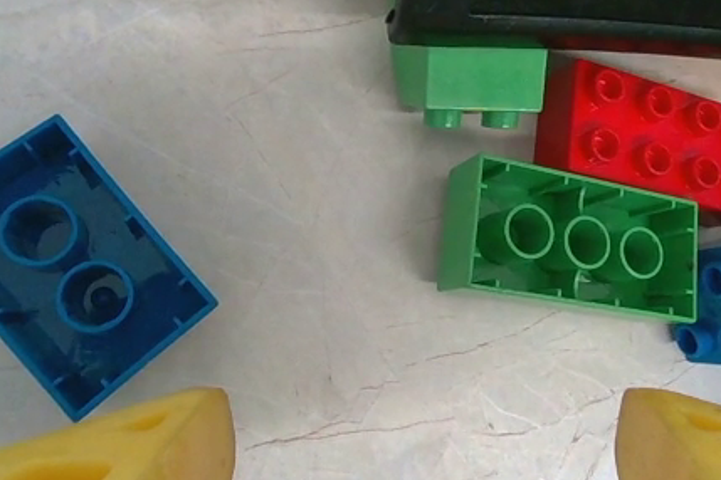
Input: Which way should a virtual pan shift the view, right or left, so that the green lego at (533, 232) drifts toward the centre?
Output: right
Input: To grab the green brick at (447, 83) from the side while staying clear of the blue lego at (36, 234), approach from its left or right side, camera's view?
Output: right
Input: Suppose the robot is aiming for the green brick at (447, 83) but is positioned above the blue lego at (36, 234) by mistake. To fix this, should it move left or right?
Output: right
